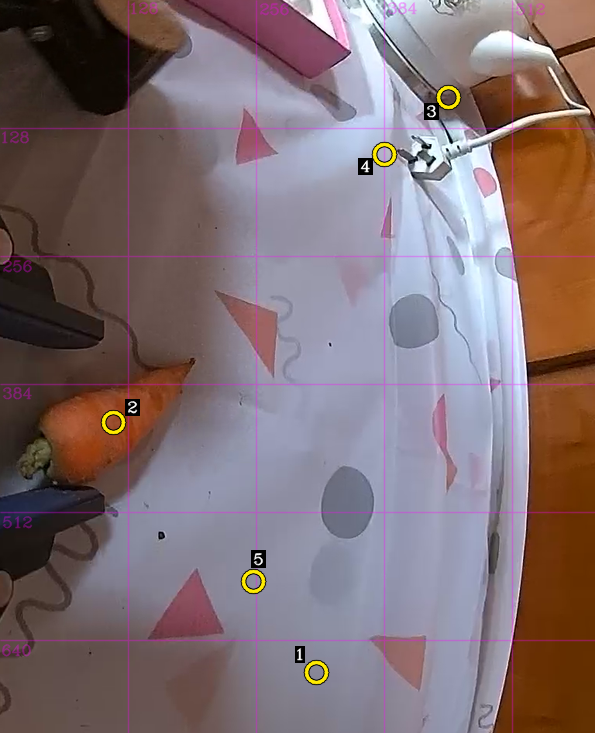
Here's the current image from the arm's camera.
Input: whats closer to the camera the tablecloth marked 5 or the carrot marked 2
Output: Closer: the carrot
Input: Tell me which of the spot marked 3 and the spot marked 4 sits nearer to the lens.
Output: That's the spot marked 4.
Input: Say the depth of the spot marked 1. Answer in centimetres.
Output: About 16.8 cm from the camera.
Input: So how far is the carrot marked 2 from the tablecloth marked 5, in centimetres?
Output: roughly 8.1 cm
